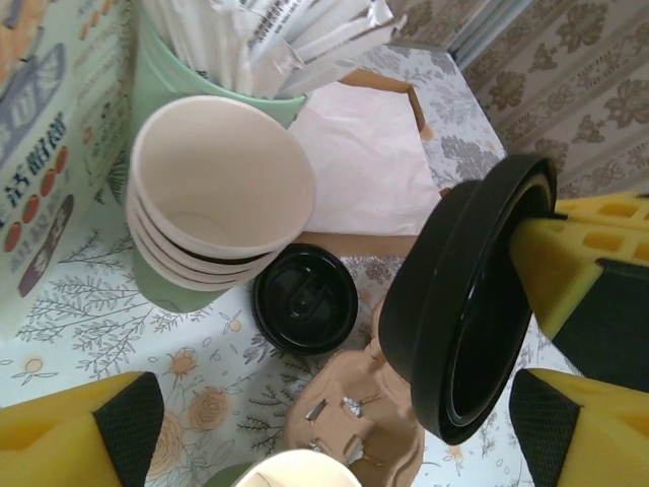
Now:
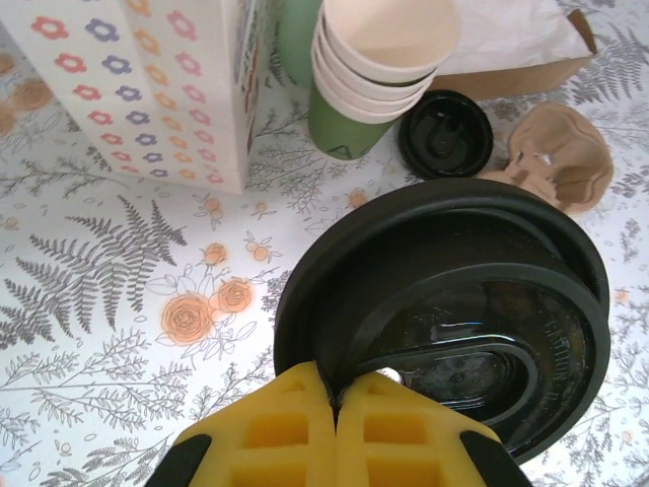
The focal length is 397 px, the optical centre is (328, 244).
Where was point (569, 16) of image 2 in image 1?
[441, 192]
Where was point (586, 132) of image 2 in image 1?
hidden
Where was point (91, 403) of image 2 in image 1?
out of view
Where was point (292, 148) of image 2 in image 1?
[109, 285]
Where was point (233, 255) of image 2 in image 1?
out of view
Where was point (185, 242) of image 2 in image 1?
out of view
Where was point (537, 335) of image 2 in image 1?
moved
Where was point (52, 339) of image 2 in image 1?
out of view
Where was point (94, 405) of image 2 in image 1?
out of view
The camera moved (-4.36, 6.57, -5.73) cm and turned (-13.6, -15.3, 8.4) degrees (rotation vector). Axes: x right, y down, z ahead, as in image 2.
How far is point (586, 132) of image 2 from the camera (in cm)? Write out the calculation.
In image 1: hidden, so can't triangulate
Depth ≈ 39.5 cm
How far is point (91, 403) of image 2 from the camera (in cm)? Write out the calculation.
In image 1: out of view, so can't triangulate
Depth ≈ 29.5 cm
